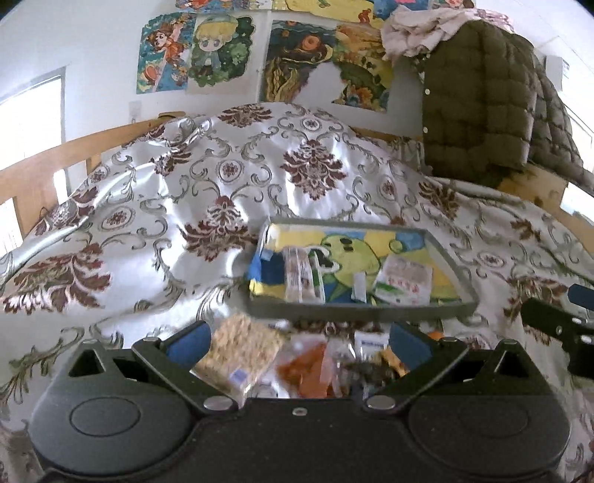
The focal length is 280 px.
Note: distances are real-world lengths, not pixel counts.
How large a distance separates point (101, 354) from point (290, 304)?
283mm

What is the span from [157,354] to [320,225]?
50.4 cm

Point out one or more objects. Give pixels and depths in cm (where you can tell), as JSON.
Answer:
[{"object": "beige cracker pack", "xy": [240, 351], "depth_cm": 27.3}, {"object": "olive quilted jacket", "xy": [483, 100], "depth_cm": 59.1}, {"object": "long clear snack bar pack", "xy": [301, 275]}, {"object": "grey tray", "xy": [356, 310], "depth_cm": 35.2}, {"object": "white-and-red packet", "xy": [405, 279], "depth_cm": 44.2}, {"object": "small white sachet", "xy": [358, 288], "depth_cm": 42.5}]

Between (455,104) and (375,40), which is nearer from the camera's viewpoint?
(455,104)

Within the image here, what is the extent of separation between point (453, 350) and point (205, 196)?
54.5 cm

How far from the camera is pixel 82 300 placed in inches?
9.45

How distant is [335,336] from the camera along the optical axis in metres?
0.339

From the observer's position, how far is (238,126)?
696 mm

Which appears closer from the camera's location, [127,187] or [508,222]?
[127,187]

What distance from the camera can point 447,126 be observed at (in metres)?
0.731

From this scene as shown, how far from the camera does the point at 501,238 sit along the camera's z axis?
516mm

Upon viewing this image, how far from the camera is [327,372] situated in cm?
26.9

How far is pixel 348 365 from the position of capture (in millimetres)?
280

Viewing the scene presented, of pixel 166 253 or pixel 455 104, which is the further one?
pixel 455 104

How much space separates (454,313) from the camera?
37.3cm

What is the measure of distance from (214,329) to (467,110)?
2.875 feet

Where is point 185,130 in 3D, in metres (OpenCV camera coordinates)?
(-0.338, -0.370, 0.706)

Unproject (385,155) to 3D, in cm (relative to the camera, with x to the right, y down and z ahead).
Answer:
(23.8, -28.3, 71.6)
